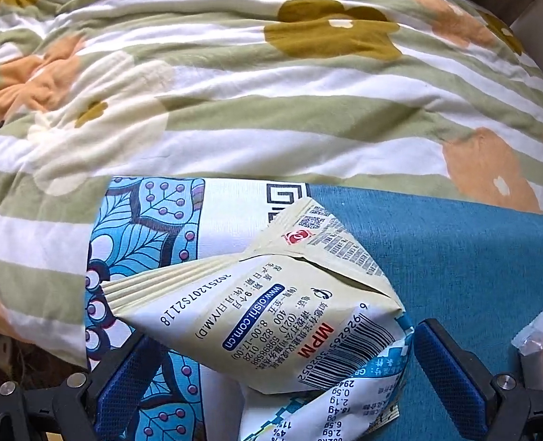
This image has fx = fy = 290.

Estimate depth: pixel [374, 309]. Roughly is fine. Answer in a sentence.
The estimated depth of pixel [374, 309] from the camera is 8 cm.

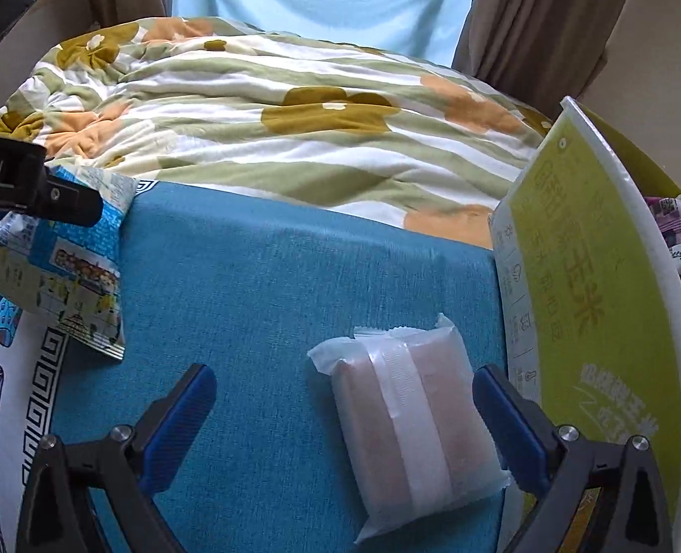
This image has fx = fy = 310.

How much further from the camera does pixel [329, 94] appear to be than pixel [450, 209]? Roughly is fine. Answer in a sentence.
From the viewpoint, pixel [329, 94] is farther than pixel [450, 209] by approximately 13 cm.

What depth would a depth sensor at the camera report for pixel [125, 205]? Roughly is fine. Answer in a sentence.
Pixel [125, 205] appears at a camera distance of 15 cm.

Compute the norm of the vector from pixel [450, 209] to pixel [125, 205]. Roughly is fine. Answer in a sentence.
Measured point to point, pixel [450, 209] and pixel [125, 205] are 43 cm apart.

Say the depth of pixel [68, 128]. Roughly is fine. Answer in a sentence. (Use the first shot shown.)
In camera coordinates, pixel [68, 128] has a depth of 39 cm.

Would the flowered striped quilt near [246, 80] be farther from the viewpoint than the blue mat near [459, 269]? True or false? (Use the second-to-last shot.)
true

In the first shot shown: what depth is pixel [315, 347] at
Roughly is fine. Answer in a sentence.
The range from the camera to pixel [315, 347] is 8 cm.

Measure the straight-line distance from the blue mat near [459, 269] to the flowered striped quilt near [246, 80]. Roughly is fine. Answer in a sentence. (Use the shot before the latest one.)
The real-world distance between the blue mat near [459, 269] and the flowered striped quilt near [246, 80] is approximately 40 cm.

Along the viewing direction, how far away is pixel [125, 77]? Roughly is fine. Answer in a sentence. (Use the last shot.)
Along the camera's viewing axis, pixel [125, 77] is 56 cm out.

